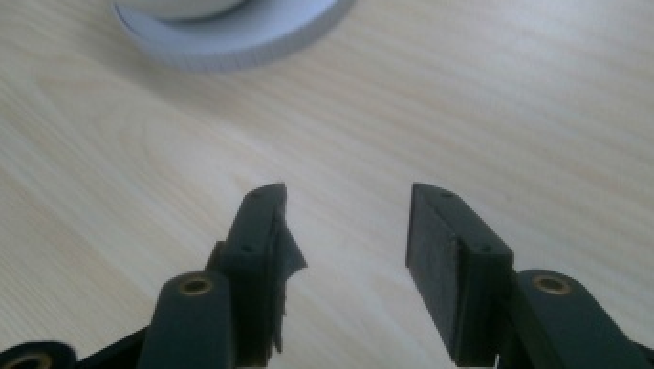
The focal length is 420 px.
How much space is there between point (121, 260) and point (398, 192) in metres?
0.14

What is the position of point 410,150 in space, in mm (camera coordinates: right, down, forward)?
(41, -17, 208)

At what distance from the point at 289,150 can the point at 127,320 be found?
110 millimetres

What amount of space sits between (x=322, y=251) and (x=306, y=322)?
0.03 m

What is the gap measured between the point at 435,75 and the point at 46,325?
229mm

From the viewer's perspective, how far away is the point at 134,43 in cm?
26.4

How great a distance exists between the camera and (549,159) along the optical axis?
0.20 metres

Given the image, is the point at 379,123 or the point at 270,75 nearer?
the point at 379,123

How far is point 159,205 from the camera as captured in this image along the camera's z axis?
0.21m

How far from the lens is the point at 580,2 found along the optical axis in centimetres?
24.2

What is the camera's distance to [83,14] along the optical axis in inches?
11.14

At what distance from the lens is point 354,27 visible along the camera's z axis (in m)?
0.25

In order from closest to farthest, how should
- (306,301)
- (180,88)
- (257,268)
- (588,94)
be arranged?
(257,268) < (306,301) < (588,94) < (180,88)

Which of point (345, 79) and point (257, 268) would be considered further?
point (345, 79)

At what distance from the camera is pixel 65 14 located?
0.28 metres

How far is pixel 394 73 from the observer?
0.758 ft

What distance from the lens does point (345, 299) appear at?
177 millimetres

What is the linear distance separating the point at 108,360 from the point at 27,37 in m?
0.31

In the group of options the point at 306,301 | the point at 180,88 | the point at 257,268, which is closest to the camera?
the point at 257,268

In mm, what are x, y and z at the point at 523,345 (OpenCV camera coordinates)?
(30, 25, 64)

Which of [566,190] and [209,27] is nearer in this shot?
[566,190]

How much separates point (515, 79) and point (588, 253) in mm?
96

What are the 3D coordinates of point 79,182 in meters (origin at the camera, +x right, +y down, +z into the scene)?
(-0.134, -0.001, 0.218)
